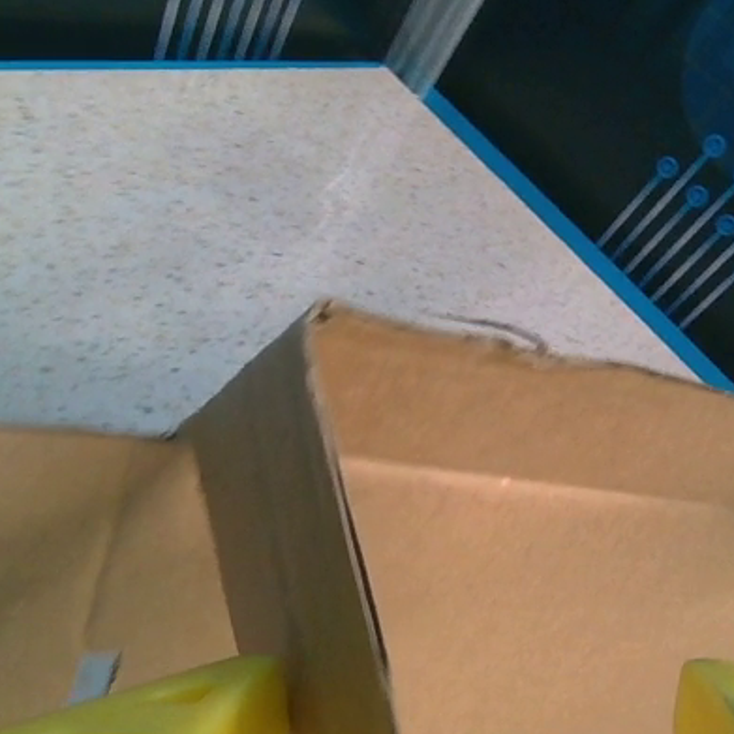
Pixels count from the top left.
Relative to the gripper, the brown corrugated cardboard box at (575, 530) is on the right.
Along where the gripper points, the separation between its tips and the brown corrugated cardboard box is 62 mm.
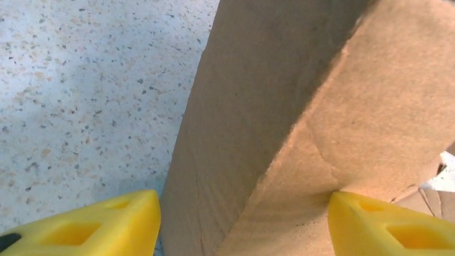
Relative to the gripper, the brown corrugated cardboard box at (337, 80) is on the right.
